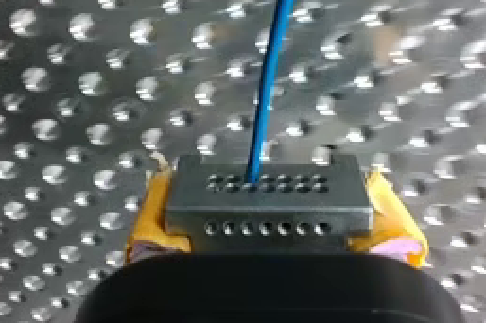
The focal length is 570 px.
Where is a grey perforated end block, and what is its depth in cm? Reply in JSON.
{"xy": [292, 214], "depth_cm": 11.0}
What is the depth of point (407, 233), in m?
0.114
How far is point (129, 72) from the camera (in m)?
0.186
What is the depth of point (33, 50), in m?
0.187
